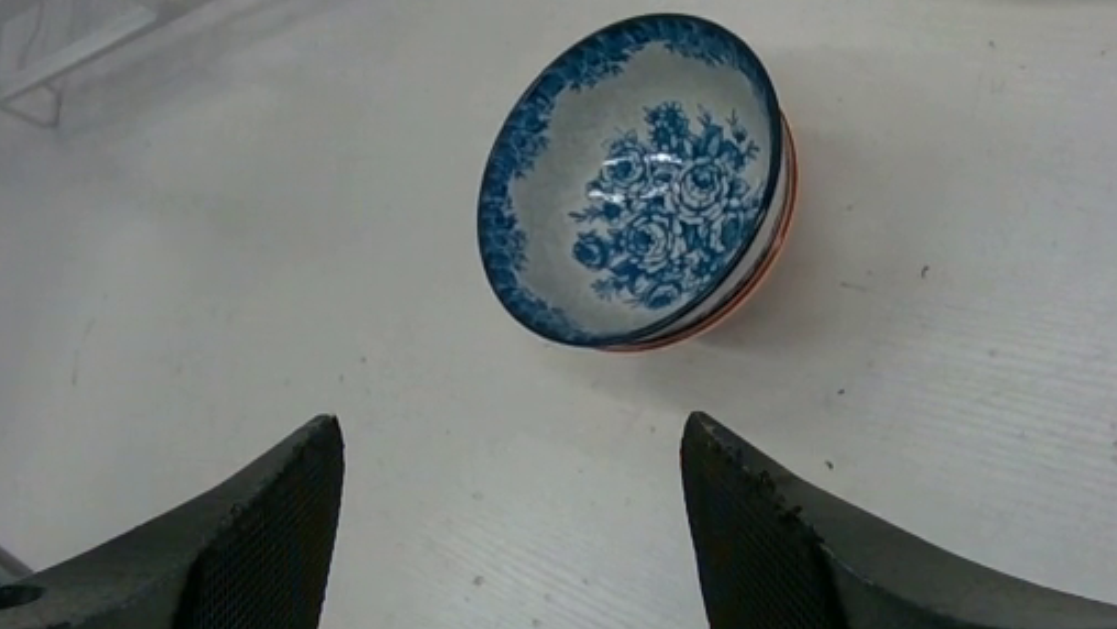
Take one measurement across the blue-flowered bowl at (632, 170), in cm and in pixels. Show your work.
Physical span: about 11.6 cm
Opposite edges: (530, 329), (728, 31)
Apparent span = sqrt((728 - 530)^2 + (329 - 31)^2) = 358 px
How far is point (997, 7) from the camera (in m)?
0.31
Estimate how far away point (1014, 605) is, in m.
0.07
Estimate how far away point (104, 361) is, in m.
0.53
